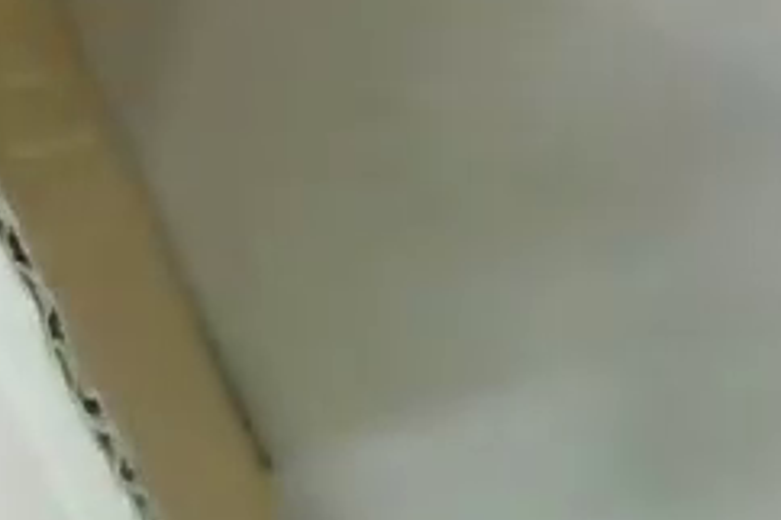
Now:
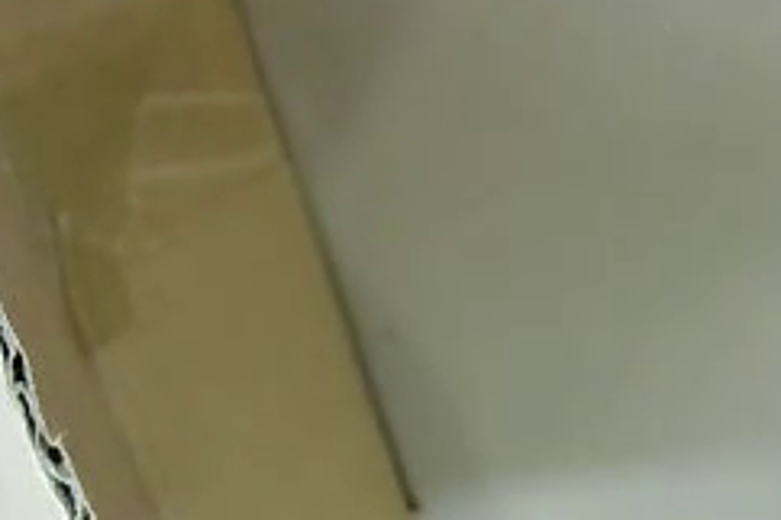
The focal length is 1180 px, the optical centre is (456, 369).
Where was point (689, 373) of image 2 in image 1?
[524, 300]
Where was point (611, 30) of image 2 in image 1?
out of view
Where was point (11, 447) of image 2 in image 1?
out of view
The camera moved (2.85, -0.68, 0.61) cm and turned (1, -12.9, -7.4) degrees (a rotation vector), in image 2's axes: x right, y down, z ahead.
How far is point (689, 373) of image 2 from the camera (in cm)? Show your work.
In image 1: (524, 300)
Lens distortion: small
Corrected for the turn = (524, 300) rotated by (-1, 12.9, 7.4) degrees = (805, 346)
Parallax in x = 805 - 689 = 116 px
Pixels from centre = 805 - 456 = 349 px
Depth = (focal length * move right - pixels from centre * move ahead) / parallax = (1180 * 2.85 - 349 * 0.61) / 116 = (3363 - 212.89) / 116 = 3150.11 / 116 = 27.2 cm
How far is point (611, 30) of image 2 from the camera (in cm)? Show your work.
In image 1: out of view, so can't triangulate
Depth by eye ≈ 24.8 cm
